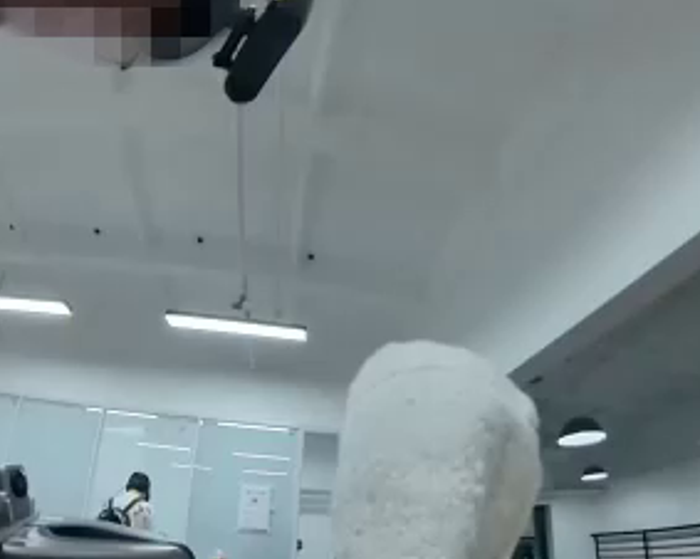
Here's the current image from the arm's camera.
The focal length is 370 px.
closer to camera (pixel column 520, row 335 vs pixel column 223, row 513): Pixel column 520, row 335
distance camera to pixel column 95, row 434: 3.27 meters
range pixel column 95, row 434 to pixel column 174, row 345: 1.22 meters
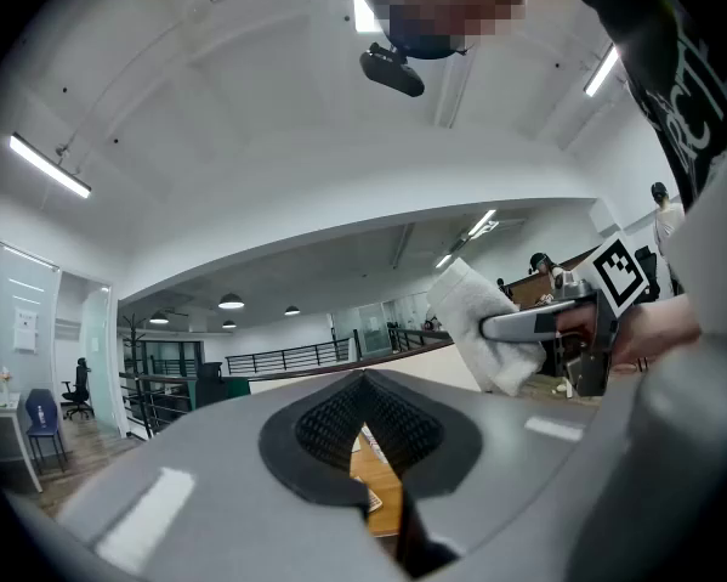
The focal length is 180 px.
closer to camera (pixel column 369, row 203 vs the cloth near column 461, row 299): The cloth near column 461, row 299
distance camera to pixel column 407, row 238: 4.19 meters
range the cloth near column 461, row 299 to pixel column 369, row 203: 1.53 meters
